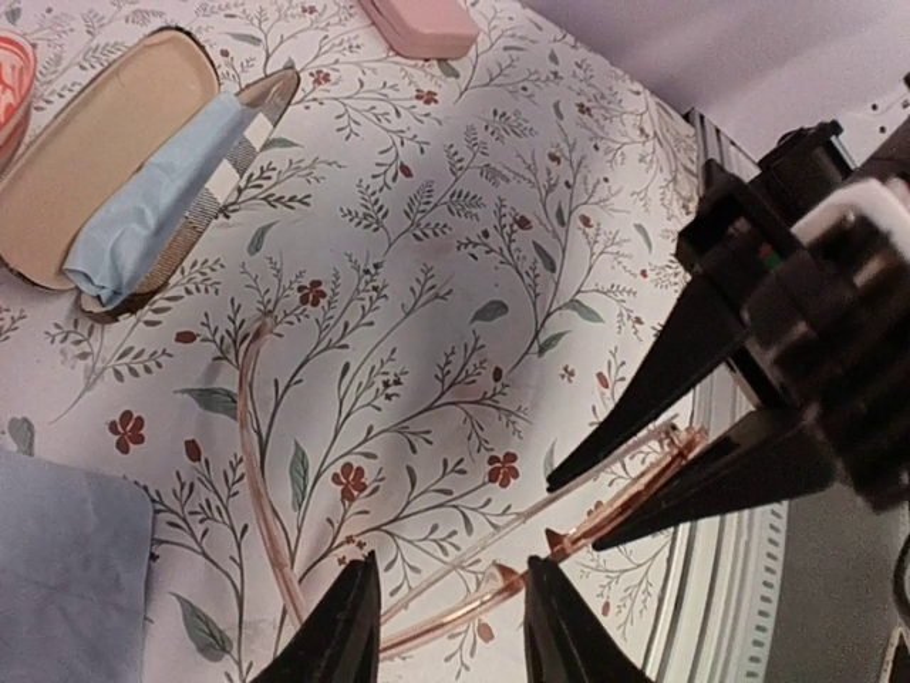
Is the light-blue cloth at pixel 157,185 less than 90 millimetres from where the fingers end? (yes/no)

No

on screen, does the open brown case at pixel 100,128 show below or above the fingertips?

In the photo, the open brown case at pixel 100,128 is above the fingertips.

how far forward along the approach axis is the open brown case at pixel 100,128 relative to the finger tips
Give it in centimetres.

Roughly 13.7 centimetres.

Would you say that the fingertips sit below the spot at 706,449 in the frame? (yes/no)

Yes.

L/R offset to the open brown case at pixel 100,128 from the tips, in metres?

0.168 metres left or so.

